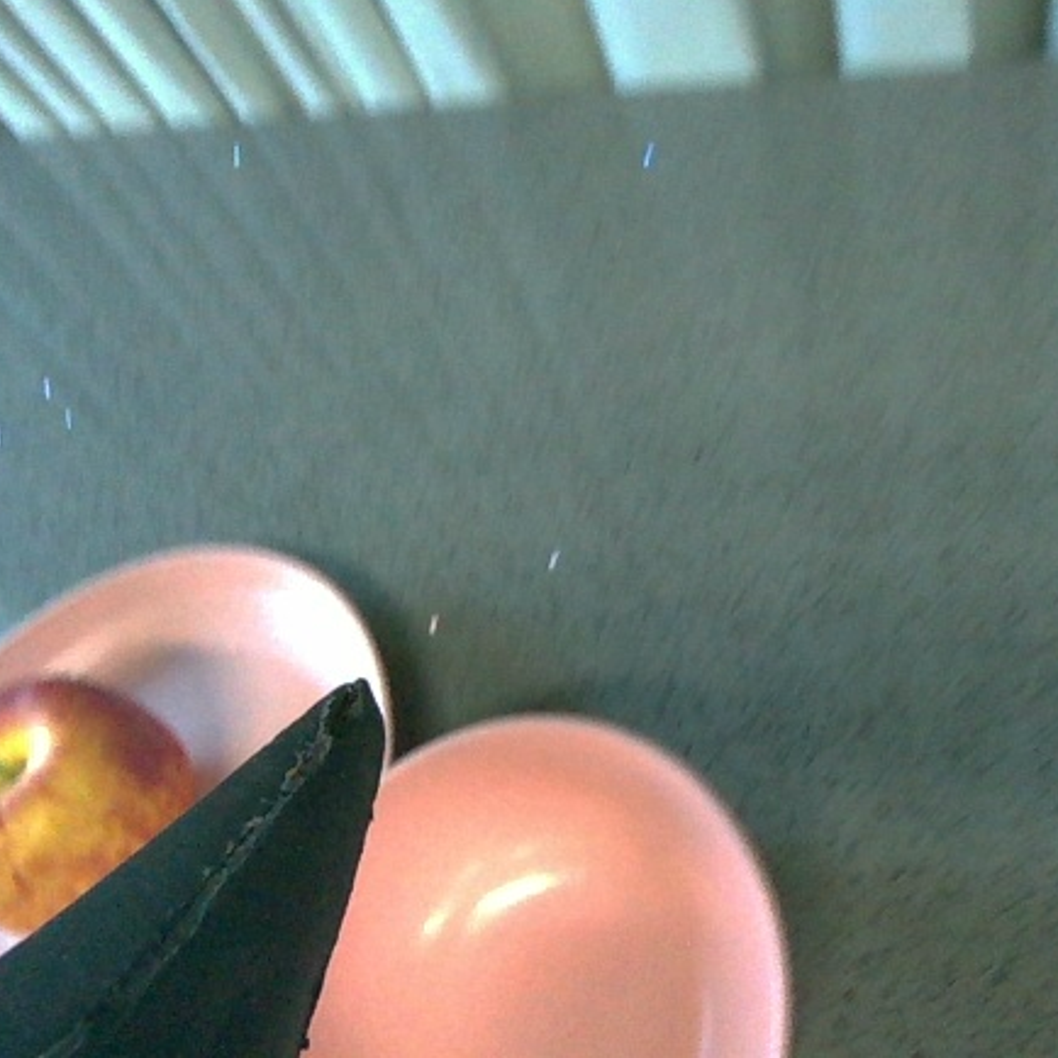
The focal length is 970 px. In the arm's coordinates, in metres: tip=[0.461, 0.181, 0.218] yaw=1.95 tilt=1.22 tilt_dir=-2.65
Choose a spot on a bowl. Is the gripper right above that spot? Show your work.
Bowl: at (554, 915)
Where the gripper would land: (891, 1033)
Offset right in the picture ≈ -0.093 m
Offset up in the picture ≈ 0.033 m
Picture right, in the arm's axes = (cos(yaw), sin(yaw)) = (cos(1.95), sin(1.95)) = (-0.370, 0.929)
Picture up, in the arm's axes = (-sin(yaw), cos(yaw)) = (-0.929, -0.370)
Move = offset right · picture right + offset up · picture up = -0.093 · (-0.370, 0.929) + 0.033 · (-0.929, -0.370) = (0.004, -0.099) m
New position = tip + move = (0.461, 0.181) + (0.004, -0.099) = (0.465, 0.082) m
Length of the move = √(0.004² + (-0.099)²) = 0.099 m
Lined up (within 0.02 m)? 0.099 ≥ 0.02, so no
